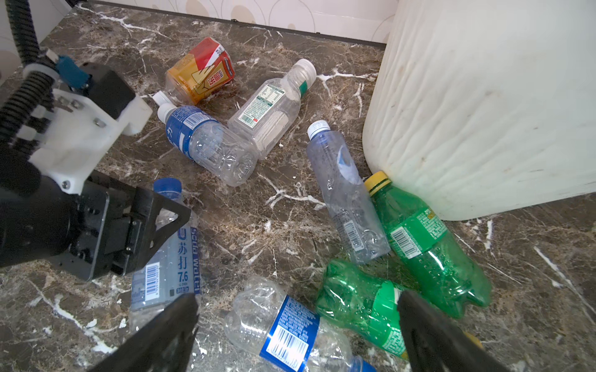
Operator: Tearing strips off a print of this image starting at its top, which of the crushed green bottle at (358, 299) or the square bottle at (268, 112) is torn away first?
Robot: The square bottle.
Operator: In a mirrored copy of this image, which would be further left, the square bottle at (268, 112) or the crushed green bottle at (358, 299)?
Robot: The crushed green bottle.
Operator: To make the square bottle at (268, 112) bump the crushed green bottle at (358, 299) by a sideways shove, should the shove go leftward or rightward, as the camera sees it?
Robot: Rightward.
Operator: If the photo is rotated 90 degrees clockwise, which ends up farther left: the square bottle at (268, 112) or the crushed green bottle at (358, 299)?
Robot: The crushed green bottle.
